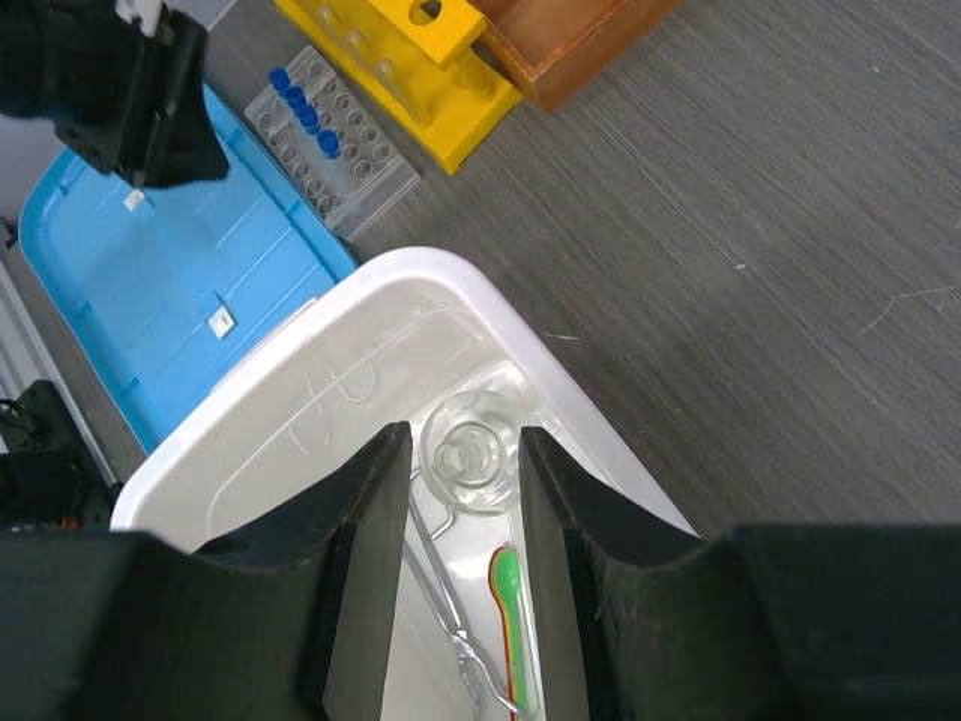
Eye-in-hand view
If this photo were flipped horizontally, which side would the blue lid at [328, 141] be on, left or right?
right
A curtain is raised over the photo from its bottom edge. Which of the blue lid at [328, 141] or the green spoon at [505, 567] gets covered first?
the green spoon
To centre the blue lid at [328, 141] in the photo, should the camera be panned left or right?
left
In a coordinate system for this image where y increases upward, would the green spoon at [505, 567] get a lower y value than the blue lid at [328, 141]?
yes
